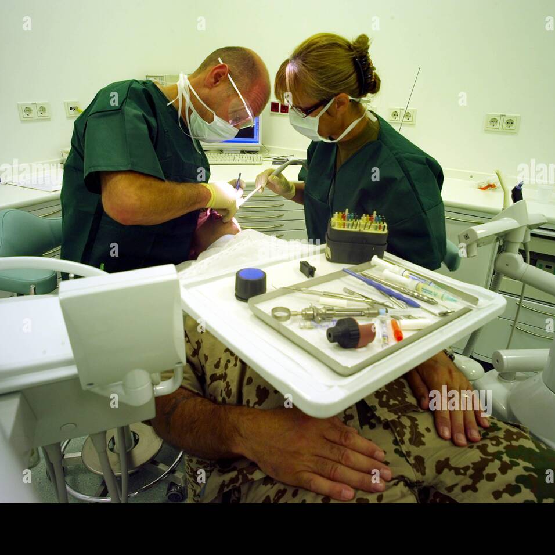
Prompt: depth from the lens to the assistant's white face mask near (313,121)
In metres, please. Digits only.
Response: 0.982

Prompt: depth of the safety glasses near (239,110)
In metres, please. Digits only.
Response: 1.021

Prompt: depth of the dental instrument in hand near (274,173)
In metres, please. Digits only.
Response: 1.110

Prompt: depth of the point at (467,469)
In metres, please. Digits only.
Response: 0.652

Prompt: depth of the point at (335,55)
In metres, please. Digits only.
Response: 0.922

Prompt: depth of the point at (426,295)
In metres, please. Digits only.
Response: 0.644

